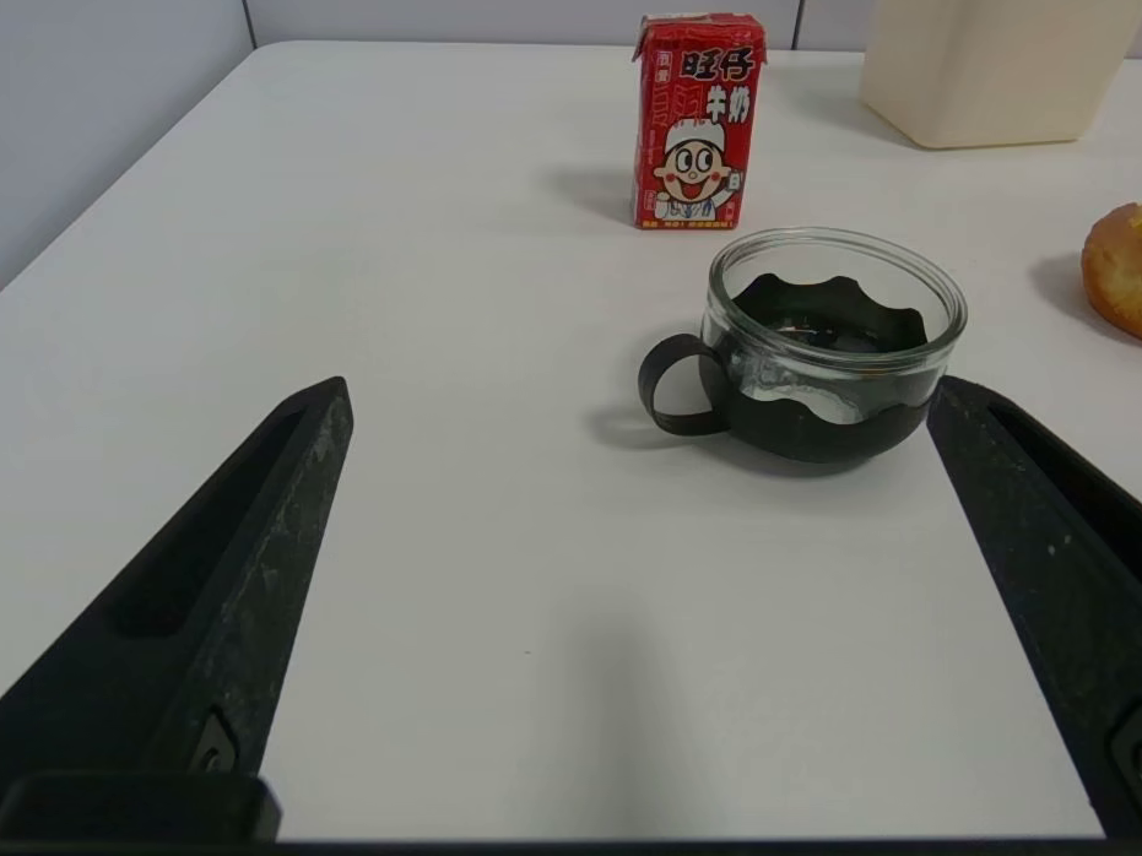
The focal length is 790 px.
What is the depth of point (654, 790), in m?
0.174
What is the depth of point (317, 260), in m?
0.344
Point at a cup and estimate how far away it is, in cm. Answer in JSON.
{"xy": [833, 324], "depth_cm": 27.7}
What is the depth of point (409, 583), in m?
0.215
